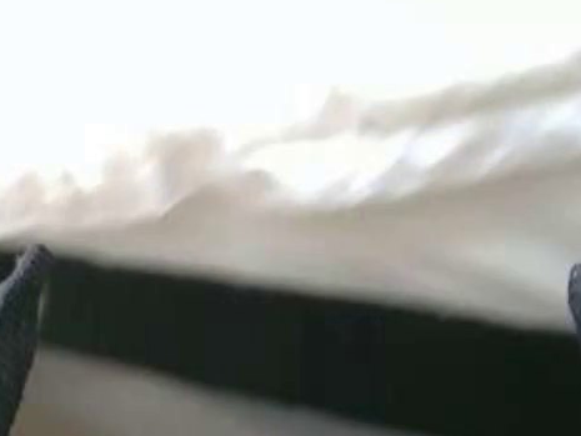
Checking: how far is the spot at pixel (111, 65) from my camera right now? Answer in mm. Along the camera's viewing axis, the spot at pixel (111, 65) is 534 mm out.
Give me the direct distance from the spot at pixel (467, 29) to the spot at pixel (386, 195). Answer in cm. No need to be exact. Measured in 3D, the distance from the spot at pixel (467, 29) to the spot at pixel (386, 195) is 10 cm.
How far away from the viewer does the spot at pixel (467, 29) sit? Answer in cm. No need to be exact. In camera coordinates, the spot at pixel (467, 29) has a depth of 44 cm.
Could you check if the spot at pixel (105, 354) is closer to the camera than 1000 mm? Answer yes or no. yes
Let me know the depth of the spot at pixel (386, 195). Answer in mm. Looking through the camera, the spot at pixel (386, 195) is about 465 mm away.
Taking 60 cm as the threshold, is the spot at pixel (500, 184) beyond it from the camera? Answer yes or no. no
